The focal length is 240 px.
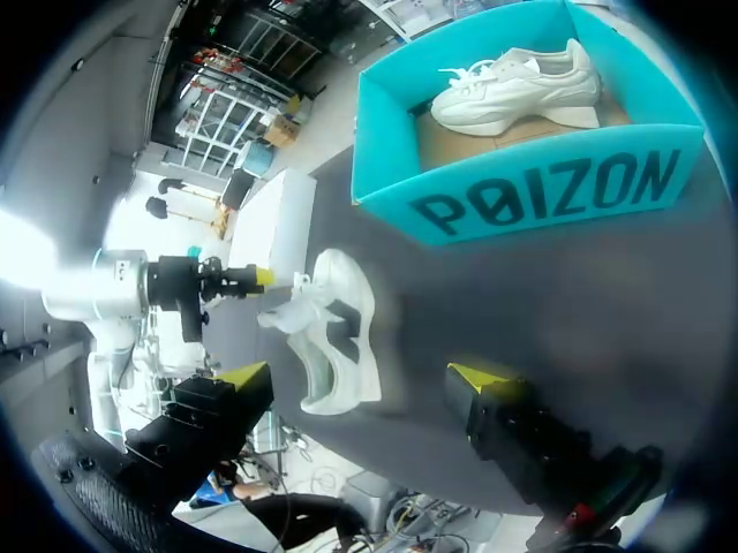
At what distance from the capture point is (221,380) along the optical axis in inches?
3.06

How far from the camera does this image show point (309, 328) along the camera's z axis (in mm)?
350

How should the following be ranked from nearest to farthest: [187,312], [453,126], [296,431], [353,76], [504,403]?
1. [504,403]
2. [187,312]
3. [453,126]
4. [296,431]
5. [353,76]

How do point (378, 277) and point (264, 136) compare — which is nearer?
point (378, 277)

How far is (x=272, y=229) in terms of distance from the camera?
534 mm

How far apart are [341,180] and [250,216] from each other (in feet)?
1.106

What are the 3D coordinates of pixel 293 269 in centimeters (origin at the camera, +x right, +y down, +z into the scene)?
(-16.0, -2.1, 55.6)

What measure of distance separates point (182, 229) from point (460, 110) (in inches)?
186.47

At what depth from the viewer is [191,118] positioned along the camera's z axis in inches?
101.66

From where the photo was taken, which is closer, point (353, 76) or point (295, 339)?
point (295, 339)

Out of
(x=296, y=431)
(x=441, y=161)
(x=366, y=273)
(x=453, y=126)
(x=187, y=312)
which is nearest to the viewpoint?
(x=187, y=312)

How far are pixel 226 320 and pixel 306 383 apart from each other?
2.381 ft

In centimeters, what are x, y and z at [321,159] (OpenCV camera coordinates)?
(-39.9, -116.6, 217.9)

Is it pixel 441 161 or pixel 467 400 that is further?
pixel 441 161

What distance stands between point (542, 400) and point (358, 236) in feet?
1.354

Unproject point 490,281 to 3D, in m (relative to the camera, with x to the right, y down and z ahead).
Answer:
(0.164, 0.005, 0.280)

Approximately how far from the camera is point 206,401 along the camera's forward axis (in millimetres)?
62

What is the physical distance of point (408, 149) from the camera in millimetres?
360

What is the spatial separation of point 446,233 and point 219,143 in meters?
4.250

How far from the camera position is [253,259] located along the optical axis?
59.0cm

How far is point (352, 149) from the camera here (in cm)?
54.6

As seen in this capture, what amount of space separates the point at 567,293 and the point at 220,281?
44.0 centimetres

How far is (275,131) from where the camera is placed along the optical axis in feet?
8.634
